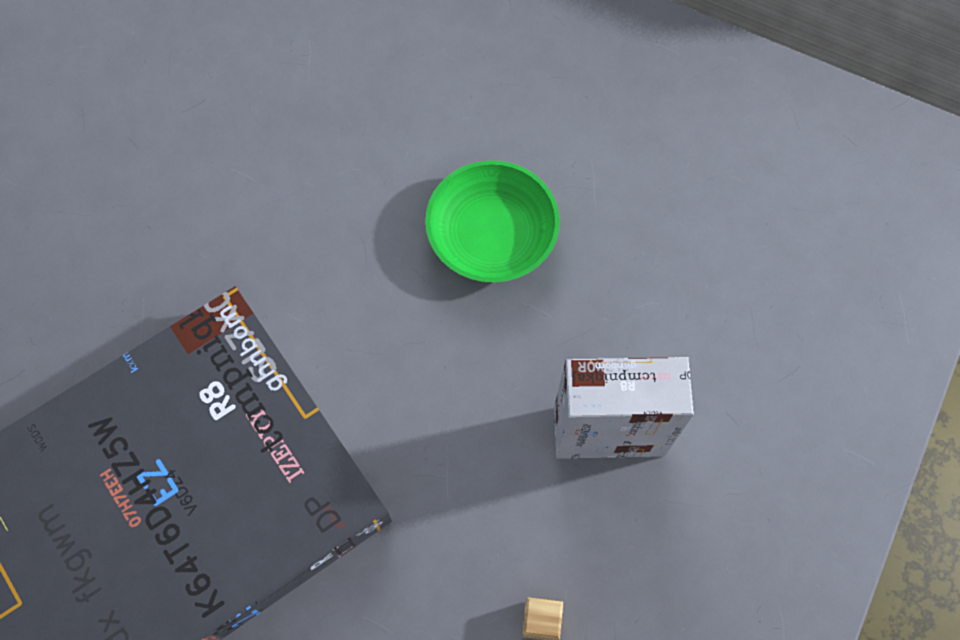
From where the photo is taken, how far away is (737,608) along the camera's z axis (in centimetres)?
64.0

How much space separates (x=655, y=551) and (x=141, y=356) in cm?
32.6

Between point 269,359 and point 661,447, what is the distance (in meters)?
0.238

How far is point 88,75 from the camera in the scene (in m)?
0.762

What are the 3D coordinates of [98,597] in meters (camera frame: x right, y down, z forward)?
(-0.211, 0.153, 0.612)

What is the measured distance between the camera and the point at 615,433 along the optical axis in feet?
2.017

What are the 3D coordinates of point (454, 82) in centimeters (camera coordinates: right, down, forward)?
(-1.8, -16.3, 76.1)

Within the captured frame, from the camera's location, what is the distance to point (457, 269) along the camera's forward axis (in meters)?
0.693

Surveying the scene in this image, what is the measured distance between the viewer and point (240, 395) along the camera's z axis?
652 mm

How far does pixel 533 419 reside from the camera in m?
0.678

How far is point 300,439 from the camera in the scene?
0.643 meters

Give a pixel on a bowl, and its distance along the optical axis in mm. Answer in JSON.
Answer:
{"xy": [492, 221], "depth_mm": 720}

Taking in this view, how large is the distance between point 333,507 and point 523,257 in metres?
0.201

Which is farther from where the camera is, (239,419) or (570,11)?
(570,11)

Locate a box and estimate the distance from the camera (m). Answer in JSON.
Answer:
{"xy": [621, 407], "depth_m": 0.582}

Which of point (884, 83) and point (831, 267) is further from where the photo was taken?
point (884, 83)

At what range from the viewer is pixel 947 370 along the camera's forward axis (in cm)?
69.0

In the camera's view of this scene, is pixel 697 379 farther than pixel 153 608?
Yes

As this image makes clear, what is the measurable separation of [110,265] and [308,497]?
0.212m
